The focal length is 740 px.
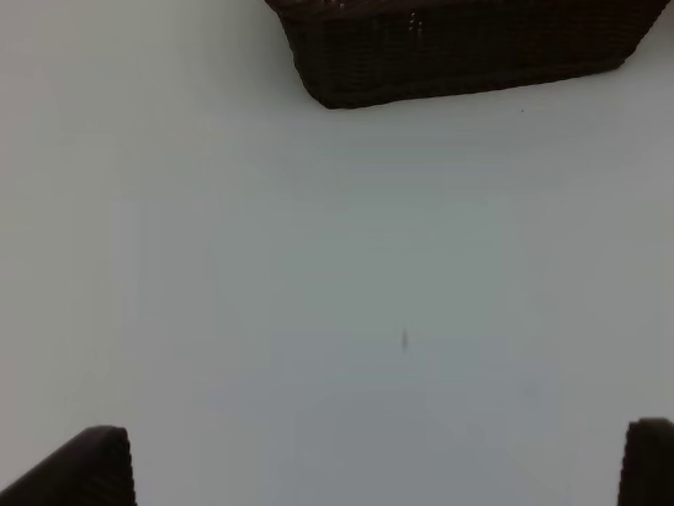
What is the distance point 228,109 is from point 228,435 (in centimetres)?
18.9

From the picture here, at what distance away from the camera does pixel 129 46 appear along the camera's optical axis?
0.452m

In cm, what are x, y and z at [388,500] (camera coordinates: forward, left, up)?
(30.1, -2.1, -10.0)

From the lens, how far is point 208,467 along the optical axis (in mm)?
310

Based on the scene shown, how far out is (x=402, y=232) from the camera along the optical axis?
37.4cm

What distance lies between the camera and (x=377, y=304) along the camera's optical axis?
0.352 metres

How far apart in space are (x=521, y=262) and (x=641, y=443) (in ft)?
0.842

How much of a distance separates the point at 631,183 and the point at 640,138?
0.032 m

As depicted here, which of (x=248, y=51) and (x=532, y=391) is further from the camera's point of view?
(x=248, y=51)

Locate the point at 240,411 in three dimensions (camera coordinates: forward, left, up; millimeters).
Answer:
(325, 42, -69)

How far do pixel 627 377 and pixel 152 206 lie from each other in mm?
243

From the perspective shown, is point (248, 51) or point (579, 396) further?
point (248, 51)

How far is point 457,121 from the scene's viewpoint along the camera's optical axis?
16.28 inches

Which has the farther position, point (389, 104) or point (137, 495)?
point (389, 104)

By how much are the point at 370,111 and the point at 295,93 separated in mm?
45

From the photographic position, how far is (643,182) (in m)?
0.388

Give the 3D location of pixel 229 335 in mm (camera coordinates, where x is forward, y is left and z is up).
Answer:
(345, 49, -38)

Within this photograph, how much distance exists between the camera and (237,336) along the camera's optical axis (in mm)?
345

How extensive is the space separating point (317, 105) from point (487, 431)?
0.204 m

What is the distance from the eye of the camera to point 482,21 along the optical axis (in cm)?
35.1

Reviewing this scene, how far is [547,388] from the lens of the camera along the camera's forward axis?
32.7cm
